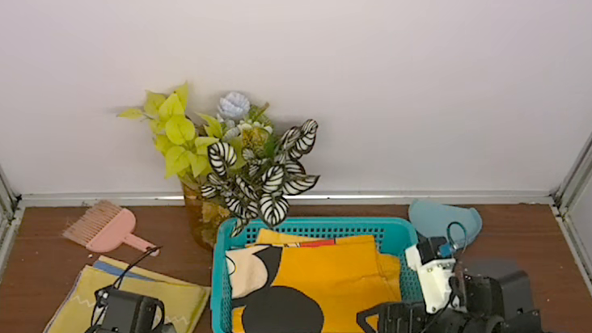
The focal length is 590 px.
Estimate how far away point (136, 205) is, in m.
1.22
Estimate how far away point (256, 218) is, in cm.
93.5
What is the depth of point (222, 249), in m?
1.02
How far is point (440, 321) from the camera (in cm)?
70.8
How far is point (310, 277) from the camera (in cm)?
103.2
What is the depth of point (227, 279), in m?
1.01
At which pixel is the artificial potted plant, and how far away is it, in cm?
(239, 164), 93.6 cm
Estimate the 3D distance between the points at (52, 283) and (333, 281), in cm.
52.6
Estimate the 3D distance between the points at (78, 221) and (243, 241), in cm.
36.4
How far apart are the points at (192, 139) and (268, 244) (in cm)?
23.4
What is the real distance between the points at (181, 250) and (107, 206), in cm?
20.0
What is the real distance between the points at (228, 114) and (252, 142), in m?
0.07
